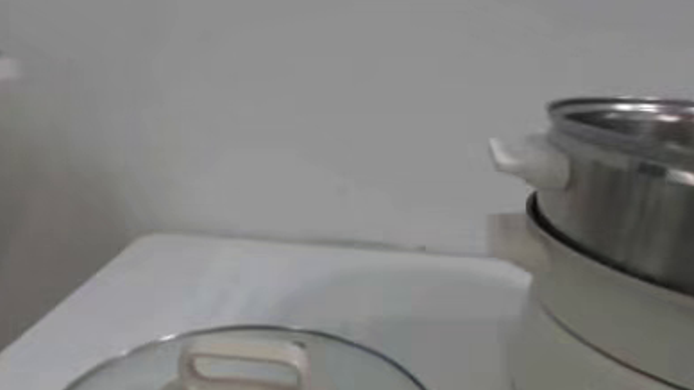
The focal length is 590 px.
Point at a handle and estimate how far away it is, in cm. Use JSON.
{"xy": [526, 158], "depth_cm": 37.1}
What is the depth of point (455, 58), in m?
0.66
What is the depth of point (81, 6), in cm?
66.7
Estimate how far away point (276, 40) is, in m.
0.67
